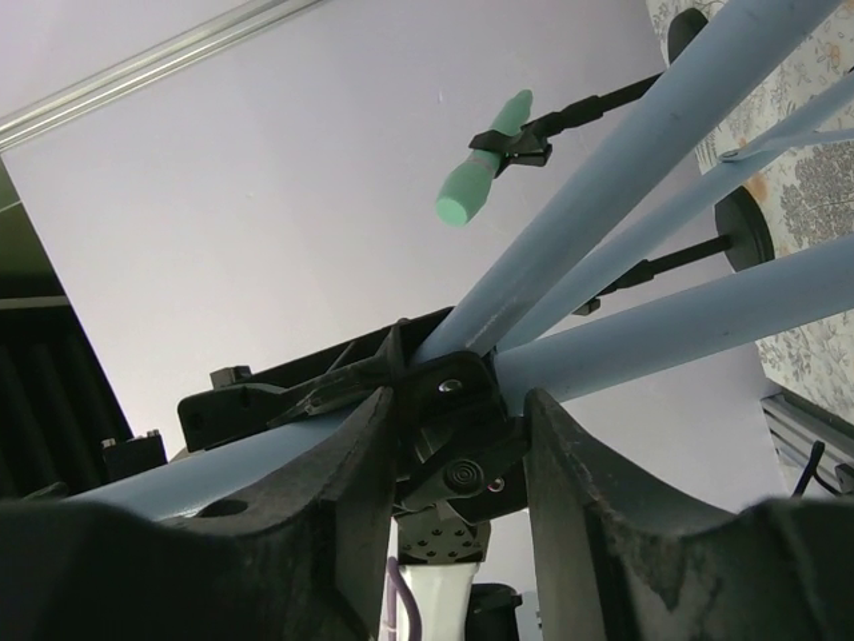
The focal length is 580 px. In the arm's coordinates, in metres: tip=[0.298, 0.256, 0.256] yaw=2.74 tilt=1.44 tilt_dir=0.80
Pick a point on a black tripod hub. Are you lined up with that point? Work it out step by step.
Black tripod hub: at (454, 414)
Where the gripper would land, going straight down: (678, 329)
Offset right in the image ≈ -0.001 m
Offset up in the image ≈ 0.006 m, after correcting for the viewing angle (in raw pixels, the point is below the landing spot)
Image right, in the arm's axes = (cos(yaw), sin(yaw)) = (cos(2.74), sin(2.74)) = (-0.920, 0.391)
Image up, in the arm's axes = (-sin(yaw), cos(yaw)) = (-0.391, -0.920)
Move = offset right × image right + offset up × image up = -0.001 × (-0.920, 0.391) + 0.006 × (-0.391, -0.920) = (-0.001, -0.006) m
New position = tip + move = (0.298, 0.256) + (-0.001, -0.006) = (0.297, 0.250) m
Distance to move = √((-0.001)² + (-0.006)²) = 0.006 m
Lined up (within 0.02 m)? 0.006 < 0.02, so yes
